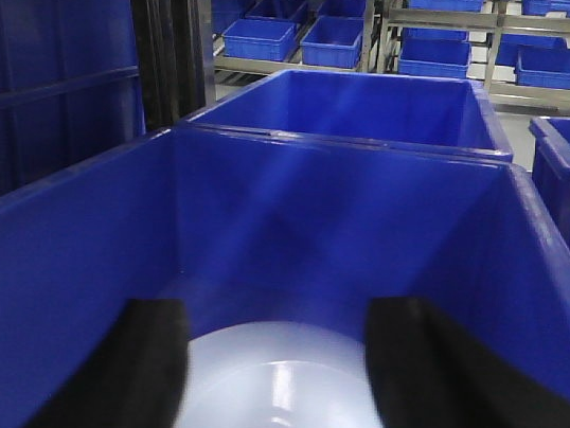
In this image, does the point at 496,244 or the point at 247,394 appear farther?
the point at 496,244

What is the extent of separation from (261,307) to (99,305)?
16.4 cm

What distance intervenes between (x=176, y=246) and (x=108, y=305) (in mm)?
133

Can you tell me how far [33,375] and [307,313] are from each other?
25.5 centimetres

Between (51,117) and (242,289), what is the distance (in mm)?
357

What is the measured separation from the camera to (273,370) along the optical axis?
0.37m

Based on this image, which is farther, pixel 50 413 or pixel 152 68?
pixel 152 68

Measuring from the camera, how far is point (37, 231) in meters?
0.35

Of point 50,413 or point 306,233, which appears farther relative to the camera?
point 306,233

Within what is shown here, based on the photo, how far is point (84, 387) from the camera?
0.08m

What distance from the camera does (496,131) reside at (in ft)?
1.91

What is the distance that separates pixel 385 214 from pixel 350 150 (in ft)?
0.23

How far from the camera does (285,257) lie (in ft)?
1.81

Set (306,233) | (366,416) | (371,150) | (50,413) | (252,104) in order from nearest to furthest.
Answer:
(50,413)
(366,416)
(371,150)
(306,233)
(252,104)

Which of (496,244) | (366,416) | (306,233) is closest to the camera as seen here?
(366,416)

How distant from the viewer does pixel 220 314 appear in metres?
0.52

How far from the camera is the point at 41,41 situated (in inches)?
25.34

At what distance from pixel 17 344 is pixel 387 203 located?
0.33 m

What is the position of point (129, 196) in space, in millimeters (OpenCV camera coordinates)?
(-139, -16, 467)

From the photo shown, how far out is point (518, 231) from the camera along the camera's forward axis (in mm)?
381

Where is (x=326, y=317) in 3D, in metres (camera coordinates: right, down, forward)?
(0.041, 0.101, 0.523)

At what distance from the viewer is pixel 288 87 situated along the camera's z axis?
96.8 cm

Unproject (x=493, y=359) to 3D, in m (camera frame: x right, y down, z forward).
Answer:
(0.034, 0.024, 0.090)
